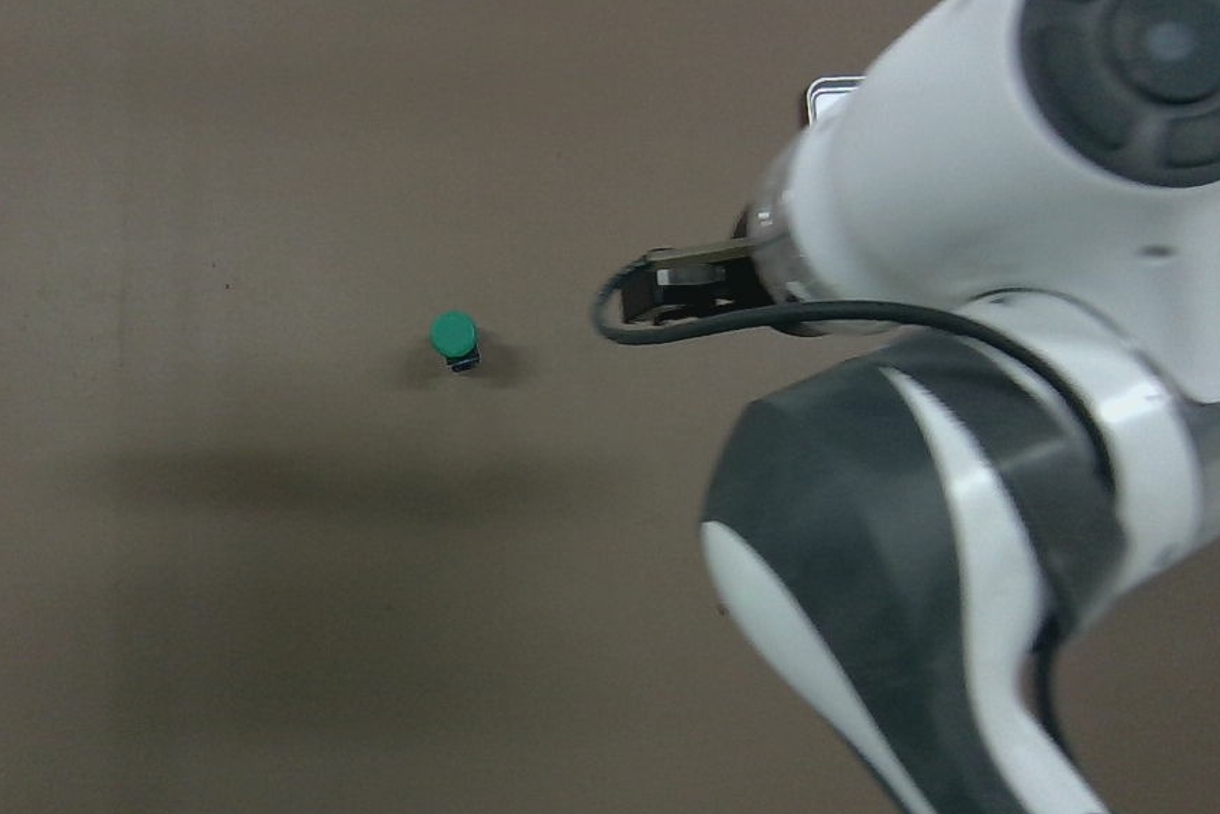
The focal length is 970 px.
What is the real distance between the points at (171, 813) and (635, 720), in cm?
40.0
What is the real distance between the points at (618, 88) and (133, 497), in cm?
56.3
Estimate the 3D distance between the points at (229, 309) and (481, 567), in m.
0.319
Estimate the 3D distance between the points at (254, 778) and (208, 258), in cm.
45.1
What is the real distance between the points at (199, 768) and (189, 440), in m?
0.278
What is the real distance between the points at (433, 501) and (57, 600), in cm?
33.3
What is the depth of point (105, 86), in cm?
87.7
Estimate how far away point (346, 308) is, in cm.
85.6
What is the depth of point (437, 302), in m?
0.855
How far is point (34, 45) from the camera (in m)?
0.878
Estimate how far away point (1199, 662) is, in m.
0.839
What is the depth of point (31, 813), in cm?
81.1
